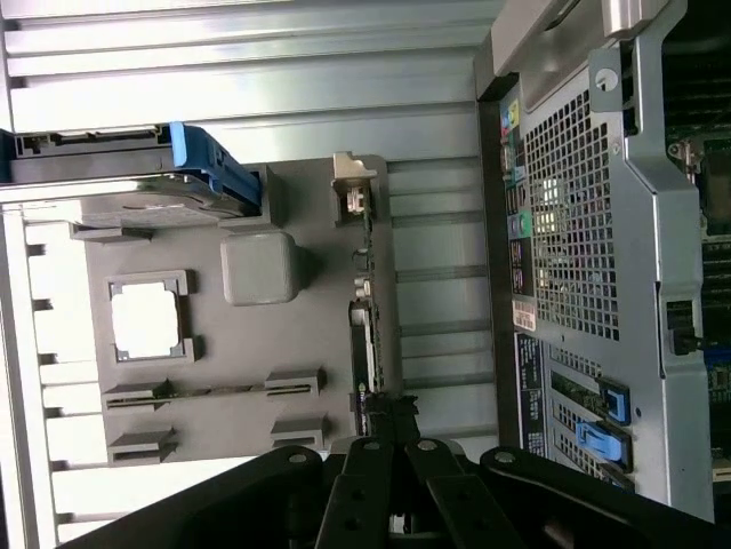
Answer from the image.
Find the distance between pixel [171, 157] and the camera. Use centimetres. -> 17.0 centimetres.
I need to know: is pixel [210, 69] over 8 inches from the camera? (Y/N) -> Y.
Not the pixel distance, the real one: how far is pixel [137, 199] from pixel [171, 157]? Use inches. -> 1.3 inches.
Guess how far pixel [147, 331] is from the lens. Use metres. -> 0.307 metres.
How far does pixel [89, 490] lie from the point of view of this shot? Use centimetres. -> 33.5 centimetres.
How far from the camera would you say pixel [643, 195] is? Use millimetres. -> 164 millimetres.
